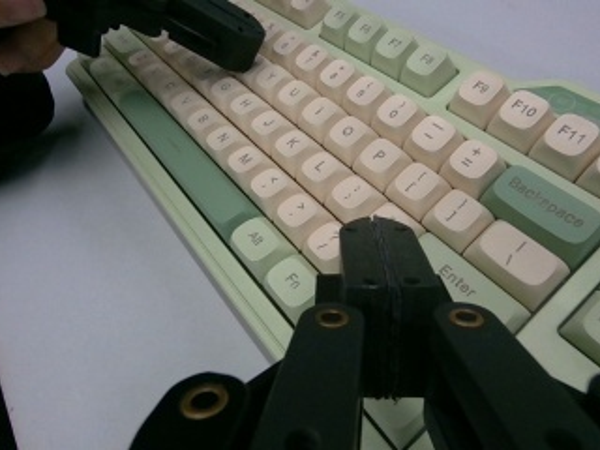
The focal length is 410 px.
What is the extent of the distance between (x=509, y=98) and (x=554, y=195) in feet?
0.140

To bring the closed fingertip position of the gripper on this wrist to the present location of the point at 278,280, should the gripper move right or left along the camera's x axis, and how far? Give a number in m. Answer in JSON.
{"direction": "left", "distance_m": 0.026}

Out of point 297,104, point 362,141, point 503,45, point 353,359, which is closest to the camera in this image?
point 353,359

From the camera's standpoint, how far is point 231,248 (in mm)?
158

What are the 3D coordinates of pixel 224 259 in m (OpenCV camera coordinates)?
(-0.028, 0.013, 0.157)

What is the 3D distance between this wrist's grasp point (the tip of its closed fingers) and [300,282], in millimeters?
35

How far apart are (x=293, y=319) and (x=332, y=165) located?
0.061m

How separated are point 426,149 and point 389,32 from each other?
0.221 feet

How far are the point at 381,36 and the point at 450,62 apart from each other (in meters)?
0.037

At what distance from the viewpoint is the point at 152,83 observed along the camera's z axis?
0.224 m

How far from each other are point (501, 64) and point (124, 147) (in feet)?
0.655

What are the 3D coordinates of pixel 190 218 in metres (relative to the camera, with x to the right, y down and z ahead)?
(-0.045, -0.003, 0.173)

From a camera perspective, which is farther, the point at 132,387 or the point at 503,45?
the point at 503,45

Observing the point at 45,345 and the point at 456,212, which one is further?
the point at 45,345

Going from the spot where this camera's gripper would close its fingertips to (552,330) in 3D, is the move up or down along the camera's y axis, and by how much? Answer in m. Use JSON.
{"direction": "down", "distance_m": 0.024}

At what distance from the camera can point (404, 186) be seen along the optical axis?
5.69 inches

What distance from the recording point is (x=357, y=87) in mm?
173

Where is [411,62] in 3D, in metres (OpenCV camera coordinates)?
(0.047, -0.069, 0.169)

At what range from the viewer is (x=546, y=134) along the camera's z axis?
0.132 meters

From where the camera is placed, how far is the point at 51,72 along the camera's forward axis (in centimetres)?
31.7

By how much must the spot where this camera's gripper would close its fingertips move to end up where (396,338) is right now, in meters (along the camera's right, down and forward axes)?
(-0.001, 0.014, -0.038)

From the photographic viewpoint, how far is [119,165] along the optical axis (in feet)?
0.786

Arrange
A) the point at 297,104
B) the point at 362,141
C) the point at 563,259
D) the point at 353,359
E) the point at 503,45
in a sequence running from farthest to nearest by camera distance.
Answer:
the point at 503,45 → the point at 297,104 → the point at 362,141 → the point at 563,259 → the point at 353,359

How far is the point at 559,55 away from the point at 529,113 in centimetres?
9.5

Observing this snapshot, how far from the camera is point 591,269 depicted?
0.116 meters

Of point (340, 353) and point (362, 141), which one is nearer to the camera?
point (340, 353)

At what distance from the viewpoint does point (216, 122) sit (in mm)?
193
